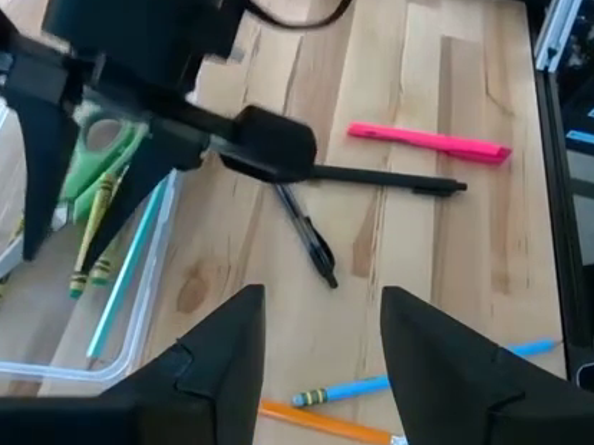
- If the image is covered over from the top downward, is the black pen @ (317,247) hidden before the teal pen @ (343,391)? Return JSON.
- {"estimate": "yes"}
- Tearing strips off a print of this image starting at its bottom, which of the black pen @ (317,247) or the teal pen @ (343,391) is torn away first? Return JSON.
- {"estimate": "the teal pen"}
